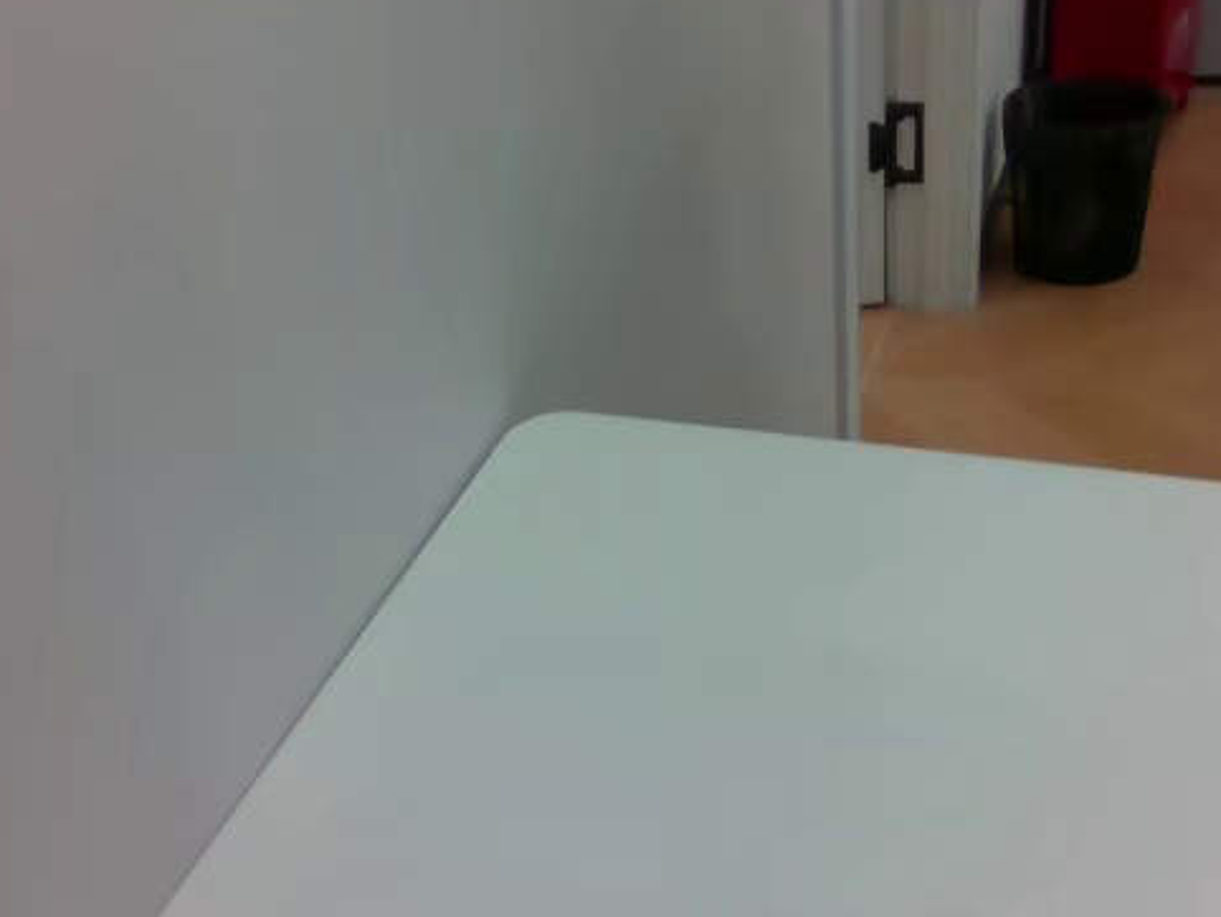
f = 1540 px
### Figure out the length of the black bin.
0.34 m

